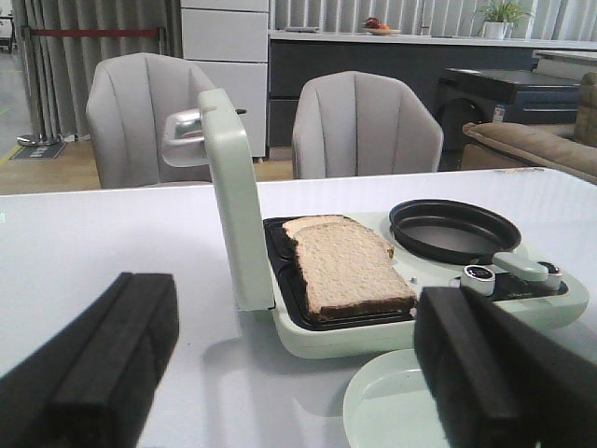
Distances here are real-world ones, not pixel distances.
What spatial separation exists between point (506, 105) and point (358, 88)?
925 mm

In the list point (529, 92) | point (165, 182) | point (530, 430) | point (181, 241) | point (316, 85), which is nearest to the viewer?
point (530, 430)

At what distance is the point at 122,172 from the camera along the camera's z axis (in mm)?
1591

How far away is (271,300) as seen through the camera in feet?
1.289

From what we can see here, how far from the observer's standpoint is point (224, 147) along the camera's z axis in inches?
12.58

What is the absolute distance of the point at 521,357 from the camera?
77mm

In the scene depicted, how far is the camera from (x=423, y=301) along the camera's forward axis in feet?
0.343

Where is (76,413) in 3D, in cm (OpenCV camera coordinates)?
(-3.3, 3.1, 6.8)

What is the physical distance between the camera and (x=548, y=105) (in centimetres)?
205.5

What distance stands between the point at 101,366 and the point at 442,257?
50.9cm

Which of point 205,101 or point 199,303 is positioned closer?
point 205,101

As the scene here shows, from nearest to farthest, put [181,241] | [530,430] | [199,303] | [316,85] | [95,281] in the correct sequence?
1. [530,430]
2. [199,303]
3. [95,281]
4. [181,241]
5. [316,85]

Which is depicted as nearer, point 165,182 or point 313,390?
point 313,390

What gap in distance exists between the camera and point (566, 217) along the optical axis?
0.845 meters

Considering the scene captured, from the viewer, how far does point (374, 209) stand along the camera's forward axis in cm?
83.6

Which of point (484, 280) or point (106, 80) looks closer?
point (484, 280)

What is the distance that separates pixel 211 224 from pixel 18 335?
12.69 inches

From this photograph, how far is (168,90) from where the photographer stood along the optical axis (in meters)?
1.665

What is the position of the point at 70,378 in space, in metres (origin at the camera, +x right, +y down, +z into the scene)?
(-0.036, 0.027, 0.072)

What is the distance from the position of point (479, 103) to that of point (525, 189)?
133.1cm

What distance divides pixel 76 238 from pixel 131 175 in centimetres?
100.8

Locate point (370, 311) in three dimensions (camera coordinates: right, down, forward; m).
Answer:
(0.069, 0.104, 0.442)

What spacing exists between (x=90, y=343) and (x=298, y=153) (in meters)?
1.263
